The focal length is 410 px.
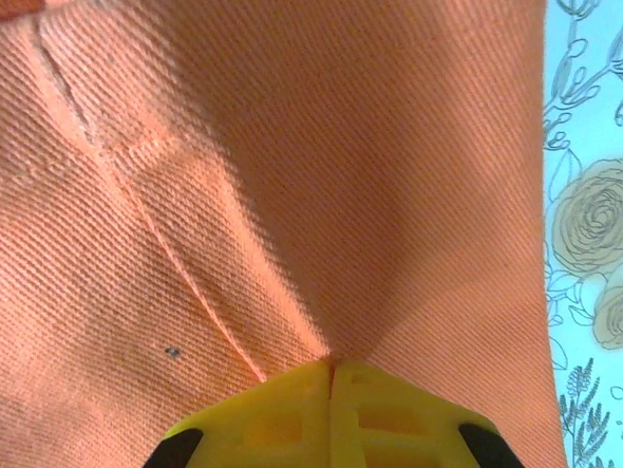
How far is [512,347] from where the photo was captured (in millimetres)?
116

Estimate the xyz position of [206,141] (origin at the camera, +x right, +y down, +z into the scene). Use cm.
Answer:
(-1.9, -1.7, 7.6)

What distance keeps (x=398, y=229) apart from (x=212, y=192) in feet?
0.145

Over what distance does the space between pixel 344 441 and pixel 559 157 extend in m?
0.106

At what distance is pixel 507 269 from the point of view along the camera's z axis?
4.25 inches

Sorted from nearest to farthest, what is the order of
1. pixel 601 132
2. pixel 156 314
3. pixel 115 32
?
pixel 115 32, pixel 156 314, pixel 601 132

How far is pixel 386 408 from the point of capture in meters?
0.072

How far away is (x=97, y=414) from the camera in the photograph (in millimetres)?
95

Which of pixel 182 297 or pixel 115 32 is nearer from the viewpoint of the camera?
pixel 115 32

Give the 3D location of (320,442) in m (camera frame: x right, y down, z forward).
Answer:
(0.001, 0.031, 0.060)

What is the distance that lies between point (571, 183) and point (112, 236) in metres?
0.128

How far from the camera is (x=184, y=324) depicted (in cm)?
9.2

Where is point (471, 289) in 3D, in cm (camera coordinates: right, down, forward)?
(4.2, 1.5, 10.8)

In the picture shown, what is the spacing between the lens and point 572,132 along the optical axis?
0.388ft

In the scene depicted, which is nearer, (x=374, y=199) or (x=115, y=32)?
(x=115, y=32)

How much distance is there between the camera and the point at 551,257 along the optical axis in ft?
0.426

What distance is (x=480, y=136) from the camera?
9.4 cm

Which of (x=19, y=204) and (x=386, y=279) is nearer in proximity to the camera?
(x=19, y=204)

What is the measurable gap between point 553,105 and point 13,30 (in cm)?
12.8

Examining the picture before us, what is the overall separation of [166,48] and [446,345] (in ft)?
0.315

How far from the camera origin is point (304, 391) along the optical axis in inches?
3.02

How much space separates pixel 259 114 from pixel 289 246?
0.028 metres

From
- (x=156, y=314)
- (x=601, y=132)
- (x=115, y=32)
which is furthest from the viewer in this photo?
(x=601, y=132)
